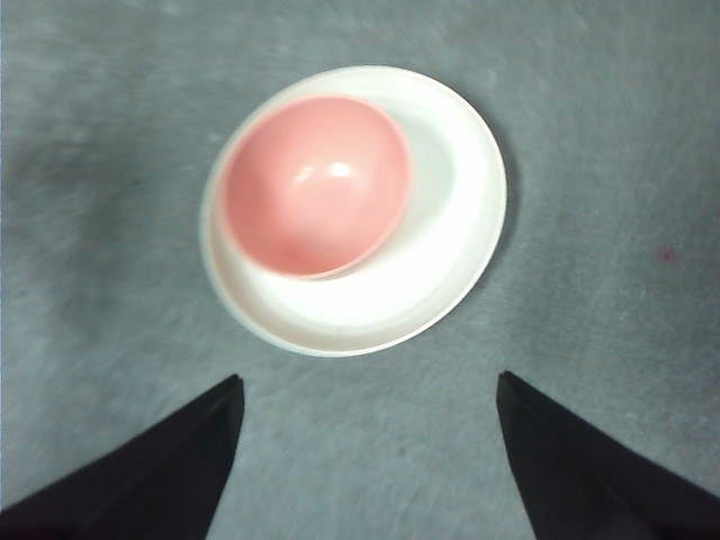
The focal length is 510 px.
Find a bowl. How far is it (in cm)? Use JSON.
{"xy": [315, 186], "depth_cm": 37.4}
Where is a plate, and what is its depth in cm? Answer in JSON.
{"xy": [450, 236], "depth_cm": 33.8}
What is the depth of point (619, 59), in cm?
35.1
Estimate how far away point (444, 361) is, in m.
0.32
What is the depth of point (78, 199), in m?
0.42
